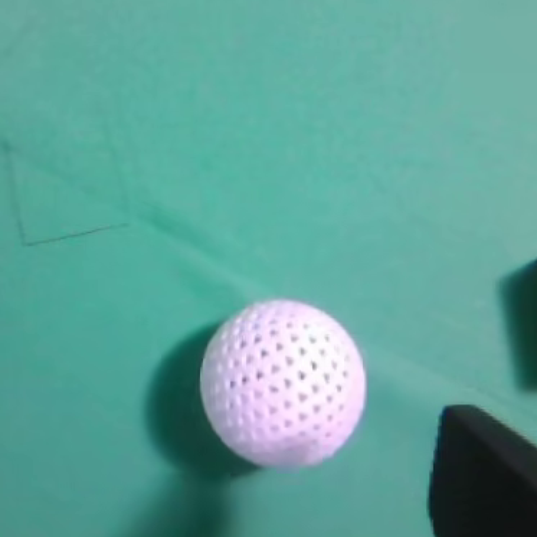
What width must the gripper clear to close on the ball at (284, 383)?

4.2 cm

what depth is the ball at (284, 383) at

16.6 cm

